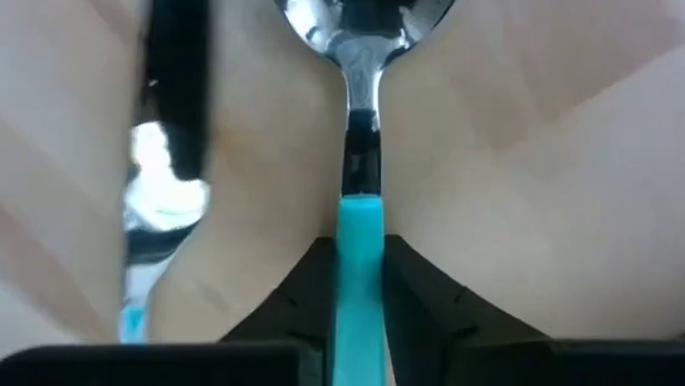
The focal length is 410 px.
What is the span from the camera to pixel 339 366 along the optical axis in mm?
95

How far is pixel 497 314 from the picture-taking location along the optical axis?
0.067 meters

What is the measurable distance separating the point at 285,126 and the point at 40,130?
59 millimetres

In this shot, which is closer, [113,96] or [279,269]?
[113,96]

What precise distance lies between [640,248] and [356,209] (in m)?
0.079

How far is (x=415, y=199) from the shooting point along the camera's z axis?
0.104 metres

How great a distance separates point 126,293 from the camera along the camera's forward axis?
0.116 m

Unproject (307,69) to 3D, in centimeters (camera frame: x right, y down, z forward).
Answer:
(-0.8, -2.7, 8.9)

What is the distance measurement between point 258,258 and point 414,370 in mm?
51

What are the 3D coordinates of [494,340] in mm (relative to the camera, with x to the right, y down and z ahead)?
(22, 21, 60)

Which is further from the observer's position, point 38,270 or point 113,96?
point 38,270

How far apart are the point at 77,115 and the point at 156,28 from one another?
30mm

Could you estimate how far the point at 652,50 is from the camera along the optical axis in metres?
0.090

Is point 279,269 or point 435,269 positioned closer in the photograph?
point 435,269

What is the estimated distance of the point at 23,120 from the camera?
9.3 cm

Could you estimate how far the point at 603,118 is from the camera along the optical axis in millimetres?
96

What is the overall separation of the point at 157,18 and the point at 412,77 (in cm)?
5.5

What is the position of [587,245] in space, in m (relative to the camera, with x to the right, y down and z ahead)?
(0.065, 0.014, 0.111)

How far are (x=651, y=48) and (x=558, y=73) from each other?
0.063ft

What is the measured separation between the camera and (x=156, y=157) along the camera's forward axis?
0.096 m

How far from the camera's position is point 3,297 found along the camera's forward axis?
11.7cm
